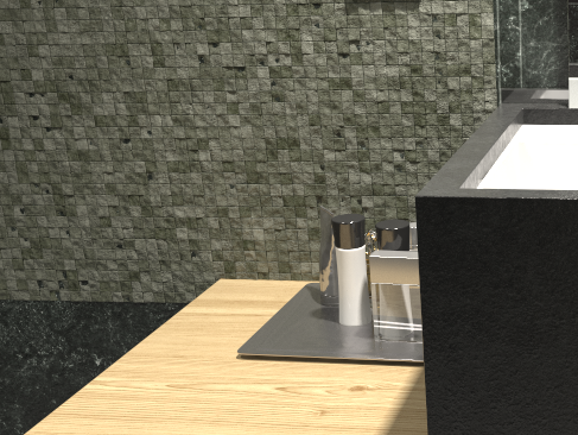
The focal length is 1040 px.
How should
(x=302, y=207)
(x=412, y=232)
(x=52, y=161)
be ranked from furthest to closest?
(x=52, y=161), (x=302, y=207), (x=412, y=232)

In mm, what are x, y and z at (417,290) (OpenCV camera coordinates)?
(2434, 1409, 20133)

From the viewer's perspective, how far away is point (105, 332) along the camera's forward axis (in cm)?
208

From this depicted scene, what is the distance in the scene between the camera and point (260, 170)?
1.88 metres

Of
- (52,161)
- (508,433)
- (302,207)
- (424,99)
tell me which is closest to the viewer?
(508,433)

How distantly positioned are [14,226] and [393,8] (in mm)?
828

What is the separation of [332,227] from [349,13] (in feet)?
1.21

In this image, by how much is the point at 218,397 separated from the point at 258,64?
624 mm

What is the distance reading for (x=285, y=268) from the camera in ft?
6.29

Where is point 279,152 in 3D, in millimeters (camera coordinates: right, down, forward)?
(-13, -112, 1859)

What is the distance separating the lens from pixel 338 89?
1792 mm

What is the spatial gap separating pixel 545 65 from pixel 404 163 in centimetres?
30

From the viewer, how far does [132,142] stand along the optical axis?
1.95m

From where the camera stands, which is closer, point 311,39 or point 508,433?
point 508,433

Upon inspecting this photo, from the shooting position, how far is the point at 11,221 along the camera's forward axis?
2.08 m

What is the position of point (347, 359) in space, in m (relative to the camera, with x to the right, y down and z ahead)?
(0.08, 0.21, 1.55)

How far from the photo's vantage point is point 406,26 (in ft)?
5.65

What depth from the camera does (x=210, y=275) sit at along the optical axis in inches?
77.6

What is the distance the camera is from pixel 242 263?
1.94 m

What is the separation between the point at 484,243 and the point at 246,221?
836 millimetres

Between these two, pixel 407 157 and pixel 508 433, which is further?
pixel 407 157

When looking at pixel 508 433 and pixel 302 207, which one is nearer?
pixel 508 433

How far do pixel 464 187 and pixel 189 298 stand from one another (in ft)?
2.97
